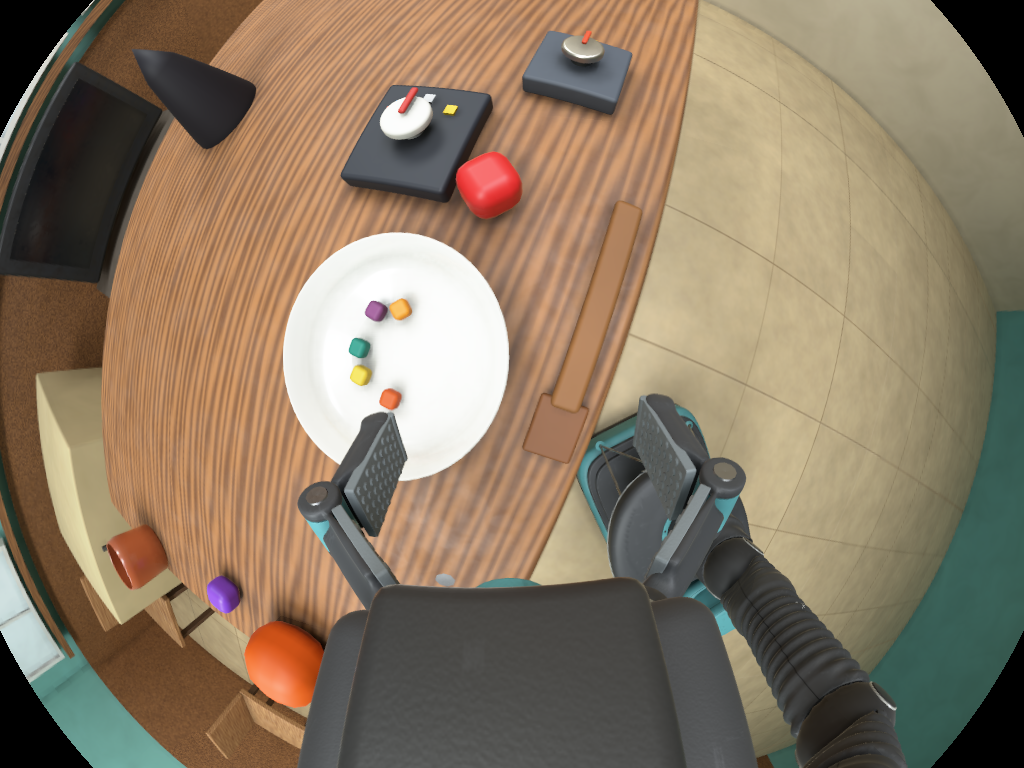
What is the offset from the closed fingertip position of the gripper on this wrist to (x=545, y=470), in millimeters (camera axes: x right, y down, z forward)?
(31, 69, 201)

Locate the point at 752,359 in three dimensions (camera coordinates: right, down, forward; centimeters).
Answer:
(87.9, -9.0, 103.7)

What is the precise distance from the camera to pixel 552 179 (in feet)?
1.016

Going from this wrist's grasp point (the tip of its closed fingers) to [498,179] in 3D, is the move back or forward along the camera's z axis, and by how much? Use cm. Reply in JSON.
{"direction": "forward", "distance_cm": 12.5}

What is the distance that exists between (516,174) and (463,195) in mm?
52

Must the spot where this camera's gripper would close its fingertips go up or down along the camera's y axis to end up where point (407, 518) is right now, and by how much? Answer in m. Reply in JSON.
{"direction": "down", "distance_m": 0.131}

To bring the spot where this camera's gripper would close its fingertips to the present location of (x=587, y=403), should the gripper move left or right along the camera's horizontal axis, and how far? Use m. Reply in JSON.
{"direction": "right", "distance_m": 0.071}

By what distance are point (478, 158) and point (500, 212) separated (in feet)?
0.188

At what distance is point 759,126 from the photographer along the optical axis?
36.82 inches

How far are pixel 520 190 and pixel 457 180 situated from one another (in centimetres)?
5.9

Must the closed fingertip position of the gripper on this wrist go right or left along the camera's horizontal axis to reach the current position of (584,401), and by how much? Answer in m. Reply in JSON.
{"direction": "right", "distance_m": 0.068}

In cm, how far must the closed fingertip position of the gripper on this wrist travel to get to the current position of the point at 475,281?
17.8

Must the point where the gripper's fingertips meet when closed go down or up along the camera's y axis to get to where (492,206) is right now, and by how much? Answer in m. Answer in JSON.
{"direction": "up", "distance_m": 0.176}

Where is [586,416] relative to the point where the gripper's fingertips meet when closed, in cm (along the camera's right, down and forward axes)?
(6.9, 1.3, 18.6)

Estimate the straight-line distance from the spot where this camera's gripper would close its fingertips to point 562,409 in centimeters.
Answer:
18.9

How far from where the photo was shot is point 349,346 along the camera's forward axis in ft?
1.009

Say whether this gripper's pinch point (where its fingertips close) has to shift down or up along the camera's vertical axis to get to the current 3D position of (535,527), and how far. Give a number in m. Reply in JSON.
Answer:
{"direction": "down", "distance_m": 0.135}

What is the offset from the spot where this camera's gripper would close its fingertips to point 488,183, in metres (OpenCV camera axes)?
(-0.023, -0.191, 0.126)

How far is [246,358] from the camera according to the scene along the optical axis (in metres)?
0.342

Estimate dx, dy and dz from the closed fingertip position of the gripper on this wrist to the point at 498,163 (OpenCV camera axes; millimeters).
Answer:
(-14, -212, 124)
